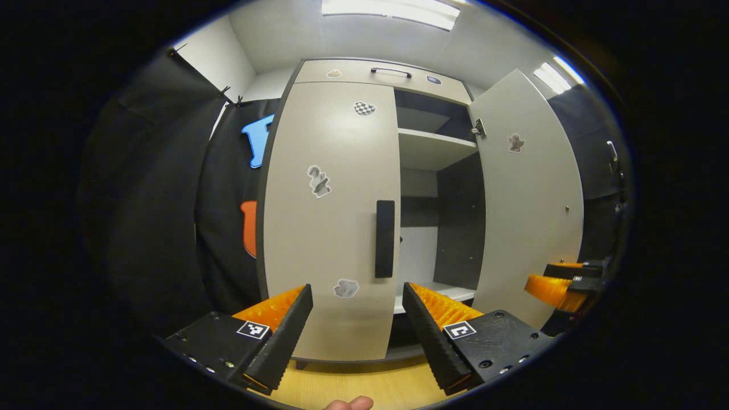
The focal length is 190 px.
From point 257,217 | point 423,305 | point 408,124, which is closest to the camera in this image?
point 423,305

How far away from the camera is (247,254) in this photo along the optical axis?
2.081 feet

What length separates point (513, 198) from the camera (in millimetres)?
273

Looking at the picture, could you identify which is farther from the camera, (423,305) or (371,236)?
(371,236)

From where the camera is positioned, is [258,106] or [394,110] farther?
[258,106]

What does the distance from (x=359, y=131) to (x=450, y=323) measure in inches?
13.30

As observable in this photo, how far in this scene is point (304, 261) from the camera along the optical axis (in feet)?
0.937

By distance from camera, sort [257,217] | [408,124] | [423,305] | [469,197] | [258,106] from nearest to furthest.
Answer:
[423,305]
[257,217]
[469,197]
[408,124]
[258,106]

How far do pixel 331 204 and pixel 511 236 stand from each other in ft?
1.185

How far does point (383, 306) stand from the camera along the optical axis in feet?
0.980

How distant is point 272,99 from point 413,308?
3.688 ft

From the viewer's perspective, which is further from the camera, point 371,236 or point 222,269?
point 222,269

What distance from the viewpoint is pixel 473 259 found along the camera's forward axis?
1.337ft

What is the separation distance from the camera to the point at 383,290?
0.300 meters

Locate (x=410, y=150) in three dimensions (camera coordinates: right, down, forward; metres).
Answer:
(0.121, -0.168, 0.439)

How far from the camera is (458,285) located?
461 millimetres

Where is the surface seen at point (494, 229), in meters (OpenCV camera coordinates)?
(0.296, 0.055, 0.332)

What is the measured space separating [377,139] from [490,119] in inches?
11.17

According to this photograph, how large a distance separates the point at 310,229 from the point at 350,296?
15.4cm

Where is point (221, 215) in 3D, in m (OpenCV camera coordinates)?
(-0.613, 0.038, 0.614)

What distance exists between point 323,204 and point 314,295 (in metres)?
0.185

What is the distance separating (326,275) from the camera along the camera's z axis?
28.9 cm

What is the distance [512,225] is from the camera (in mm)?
274
